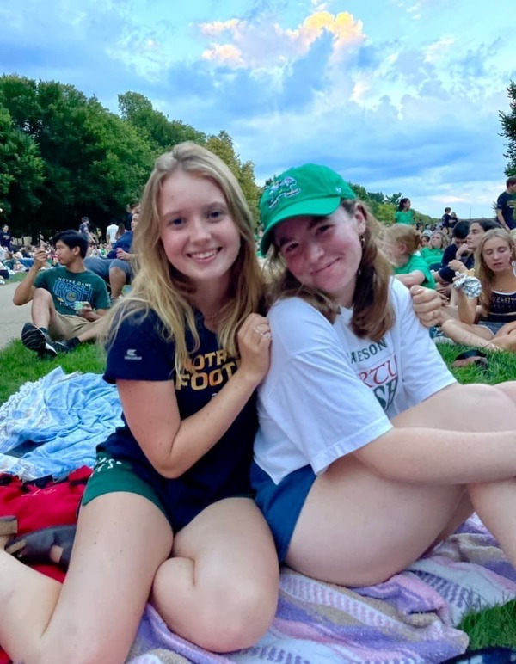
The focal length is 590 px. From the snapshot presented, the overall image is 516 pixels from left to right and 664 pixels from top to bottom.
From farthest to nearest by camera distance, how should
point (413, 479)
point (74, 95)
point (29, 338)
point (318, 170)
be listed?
1. point (74, 95)
2. point (29, 338)
3. point (318, 170)
4. point (413, 479)

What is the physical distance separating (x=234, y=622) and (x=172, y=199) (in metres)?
1.37

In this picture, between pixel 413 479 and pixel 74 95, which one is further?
pixel 74 95

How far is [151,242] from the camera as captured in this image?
84.7 inches

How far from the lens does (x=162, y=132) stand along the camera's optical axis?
63.9 m

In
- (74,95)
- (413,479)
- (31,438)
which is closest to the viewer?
(413,479)

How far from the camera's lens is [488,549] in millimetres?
2188

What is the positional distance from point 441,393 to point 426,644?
2.54 feet

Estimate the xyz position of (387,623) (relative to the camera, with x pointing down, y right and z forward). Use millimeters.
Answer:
(902, 401, 1844)

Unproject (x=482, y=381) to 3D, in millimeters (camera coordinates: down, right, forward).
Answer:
(366, 1663, 4398)

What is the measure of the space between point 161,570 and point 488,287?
495 centimetres

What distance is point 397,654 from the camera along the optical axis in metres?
1.73

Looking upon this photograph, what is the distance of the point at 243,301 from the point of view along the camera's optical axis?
2.21m

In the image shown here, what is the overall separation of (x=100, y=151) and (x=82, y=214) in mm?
4596

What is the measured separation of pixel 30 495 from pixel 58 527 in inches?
17.6

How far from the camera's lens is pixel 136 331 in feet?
6.46

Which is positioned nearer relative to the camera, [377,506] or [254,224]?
[377,506]

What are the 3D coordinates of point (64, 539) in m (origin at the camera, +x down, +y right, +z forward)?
(0.74, -0.68, 2.11)

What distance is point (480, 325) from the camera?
227 inches

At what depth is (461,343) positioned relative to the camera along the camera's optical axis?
18.2 feet

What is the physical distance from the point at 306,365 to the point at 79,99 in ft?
155

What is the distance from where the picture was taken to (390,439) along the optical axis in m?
1.72

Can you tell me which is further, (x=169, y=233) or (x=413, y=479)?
(x=169, y=233)
